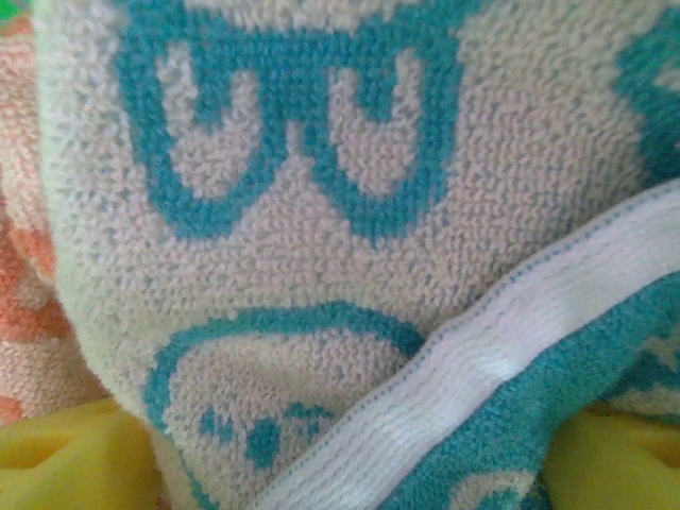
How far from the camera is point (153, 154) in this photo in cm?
6.4

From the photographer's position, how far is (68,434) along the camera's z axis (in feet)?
0.228

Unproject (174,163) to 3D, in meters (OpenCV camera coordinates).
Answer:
(-0.027, -0.014, 0.065)

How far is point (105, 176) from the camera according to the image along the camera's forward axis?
6.4cm

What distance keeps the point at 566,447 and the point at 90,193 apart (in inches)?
3.74

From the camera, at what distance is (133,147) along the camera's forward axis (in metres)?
0.064

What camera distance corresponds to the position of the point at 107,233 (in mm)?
66

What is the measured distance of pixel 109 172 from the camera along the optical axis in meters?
0.064

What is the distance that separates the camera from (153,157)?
2.53 inches

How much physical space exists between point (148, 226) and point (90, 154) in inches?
0.54

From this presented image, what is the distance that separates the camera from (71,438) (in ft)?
0.224

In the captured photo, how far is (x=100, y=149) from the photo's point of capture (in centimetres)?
6.4

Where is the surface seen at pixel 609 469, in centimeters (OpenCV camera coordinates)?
(4.2, 3.4, 6.6)

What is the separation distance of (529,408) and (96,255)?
0.255 ft

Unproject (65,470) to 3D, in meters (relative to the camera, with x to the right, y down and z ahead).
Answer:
(-0.041, 0.032, 0.061)
